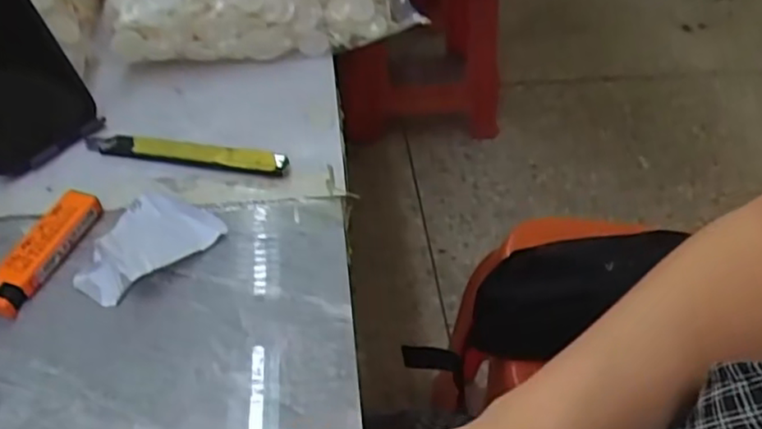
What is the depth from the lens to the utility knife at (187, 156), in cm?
40.8
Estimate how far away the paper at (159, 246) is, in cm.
35.3
